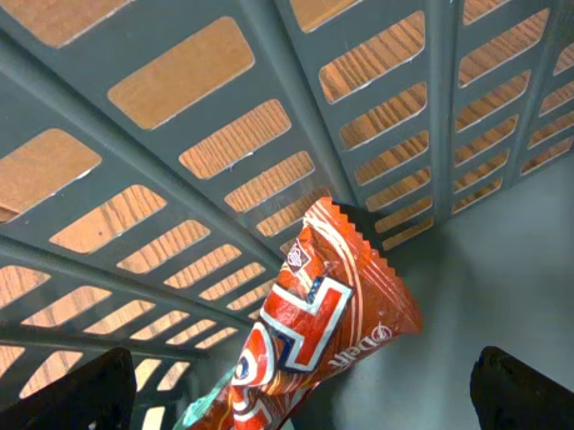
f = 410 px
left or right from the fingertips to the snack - Right
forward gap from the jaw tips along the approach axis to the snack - 3.2cm
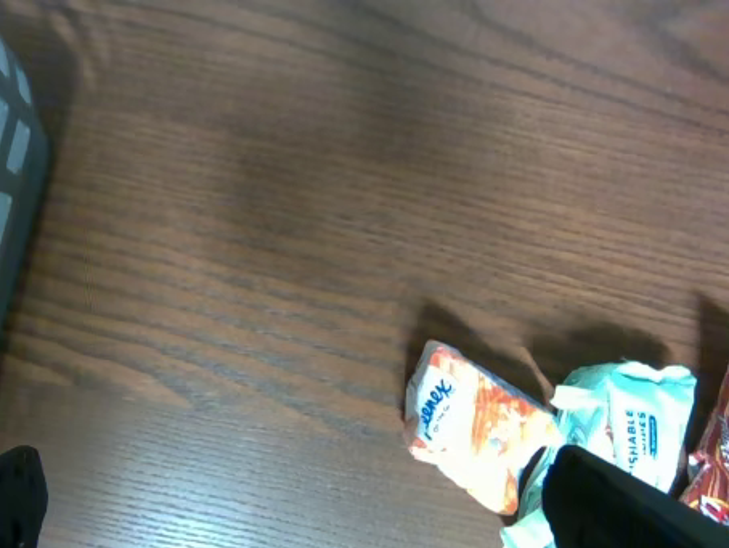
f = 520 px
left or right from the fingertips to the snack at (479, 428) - Right
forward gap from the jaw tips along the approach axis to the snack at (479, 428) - 10.0cm
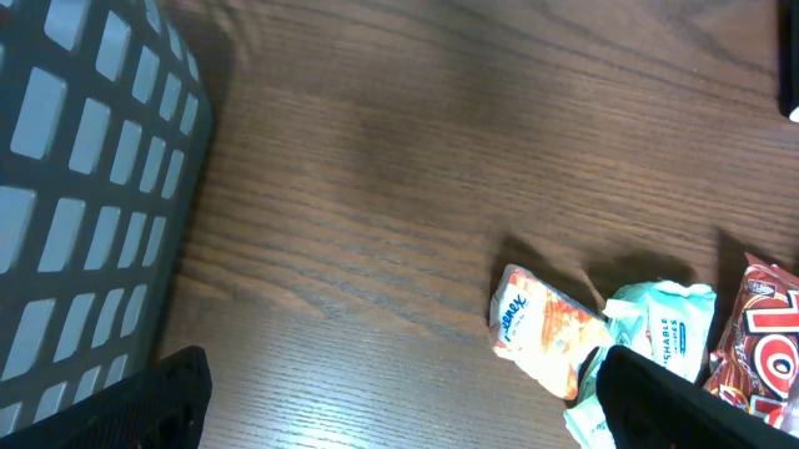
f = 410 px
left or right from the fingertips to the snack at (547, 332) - Right
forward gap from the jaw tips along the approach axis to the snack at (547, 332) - 10.0cm
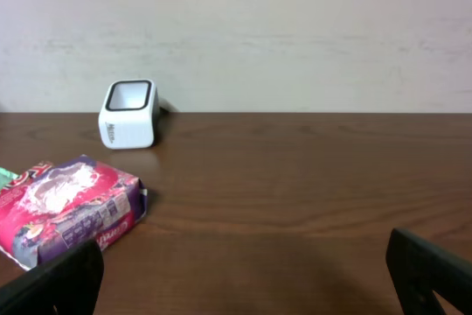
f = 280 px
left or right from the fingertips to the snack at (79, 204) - Left
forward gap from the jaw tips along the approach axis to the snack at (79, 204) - 16.3cm
